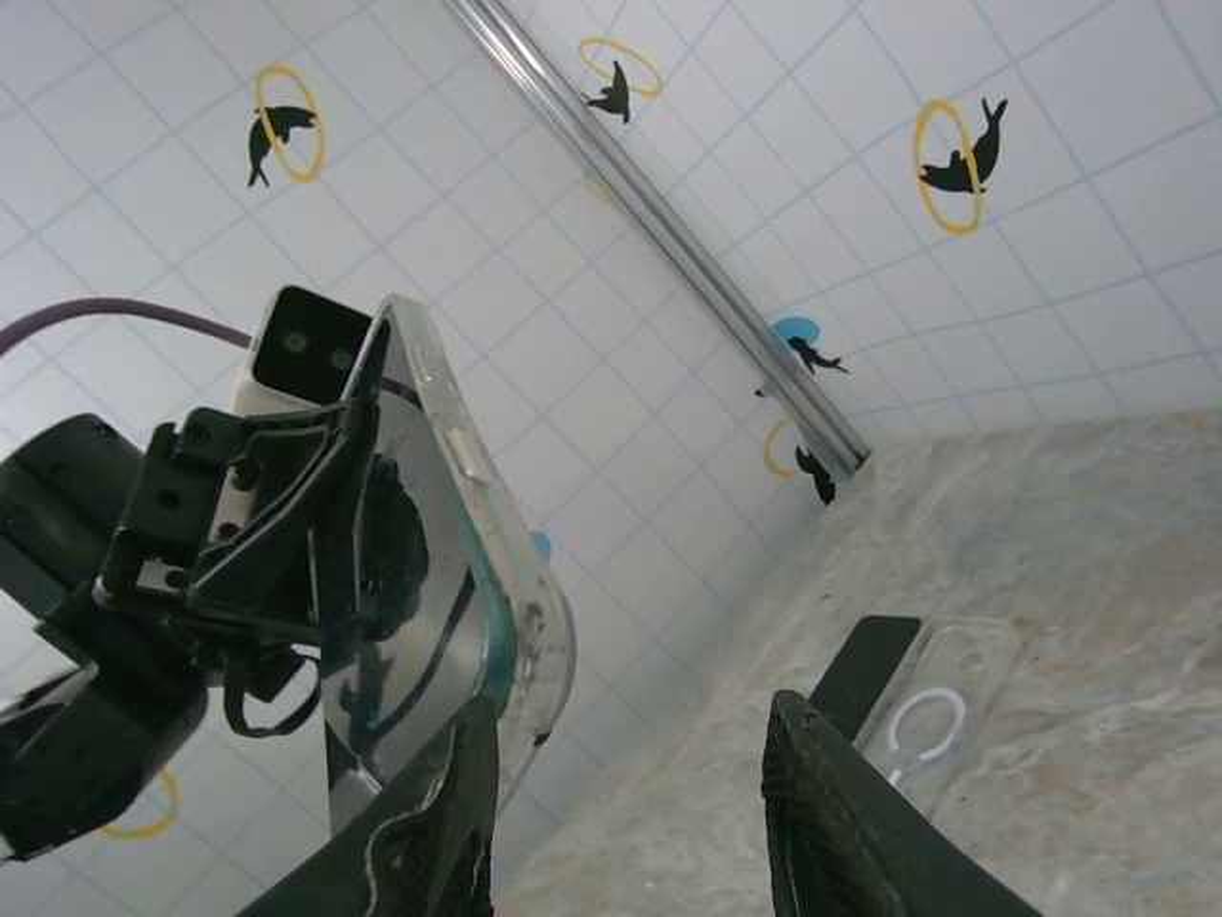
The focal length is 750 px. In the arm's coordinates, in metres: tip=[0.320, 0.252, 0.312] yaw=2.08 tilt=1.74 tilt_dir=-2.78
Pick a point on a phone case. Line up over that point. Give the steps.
Phone case: at (501, 574)
Where the gripper would land: below the picture
Offset right in the picture ≈ -0.009 m
Offset up in the picture ≈ 0.028 m
Picture right, in the arm's axes = (cos(yaw), sin(yaw)) = (cos(2.08), sin(2.08)) = (-0.487, 0.873)
Picture up, in the arm's axes = (-sin(yaw), cos(yaw)) = (-0.873, -0.487)
Move = offset right · picture right + offset up · picture up = -0.009 · (-0.487, 0.873) + 0.028 · (-0.873, -0.487) = (-0.020, -0.021) m
New position = tip + move = (0.320, 0.252) + (-0.020, -0.021) = (0.300, 0.231) m
Length of the move = √((-0.020)² + (-0.021)²) = 0.029 m
Already lined up (within 0.02 m)? 0.029 ≥ 0.02, so no
